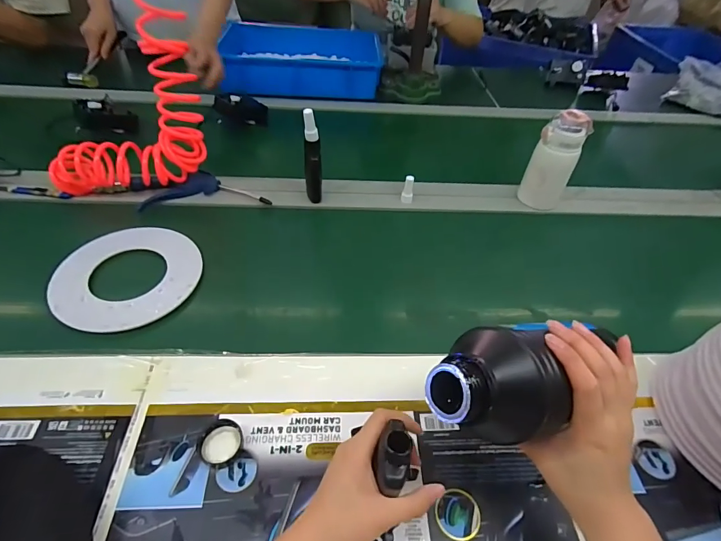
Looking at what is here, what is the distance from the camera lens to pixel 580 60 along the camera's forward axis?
43.37 inches

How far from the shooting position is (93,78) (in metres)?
0.917

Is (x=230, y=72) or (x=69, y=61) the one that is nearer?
(x=230, y=72)

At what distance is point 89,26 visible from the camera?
0.925m

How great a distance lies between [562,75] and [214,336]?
1140mm

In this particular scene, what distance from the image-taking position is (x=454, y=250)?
29.91 inches

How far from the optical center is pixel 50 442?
41.4cm

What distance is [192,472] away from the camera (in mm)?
407

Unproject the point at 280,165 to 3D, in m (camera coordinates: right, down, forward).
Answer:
(-0.201, -0.264, 1.009)

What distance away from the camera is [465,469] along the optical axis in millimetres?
423

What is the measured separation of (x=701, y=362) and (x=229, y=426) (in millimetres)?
496

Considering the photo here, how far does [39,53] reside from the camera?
1064 millimetres

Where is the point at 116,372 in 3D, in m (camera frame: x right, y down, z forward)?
(-0.284, 0.119, 0.467)

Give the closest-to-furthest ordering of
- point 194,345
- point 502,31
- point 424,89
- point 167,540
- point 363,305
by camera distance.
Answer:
1. point 167,540
2. point 194,345
3. point 363,305
4. point 424,89
5. point 502,31

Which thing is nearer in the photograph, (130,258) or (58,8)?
(130,258)

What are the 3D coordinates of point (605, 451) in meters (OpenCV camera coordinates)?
(0.182, 0.134, 0.297)

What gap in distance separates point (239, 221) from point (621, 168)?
90.5cm

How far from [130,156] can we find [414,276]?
529 millimetres

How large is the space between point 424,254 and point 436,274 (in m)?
0.044

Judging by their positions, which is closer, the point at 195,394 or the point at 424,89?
the point at 195,394

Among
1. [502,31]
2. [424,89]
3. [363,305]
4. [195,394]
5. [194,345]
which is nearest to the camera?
[195,394]

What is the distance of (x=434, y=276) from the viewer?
2.500 feet

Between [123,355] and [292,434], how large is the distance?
0.229 metres
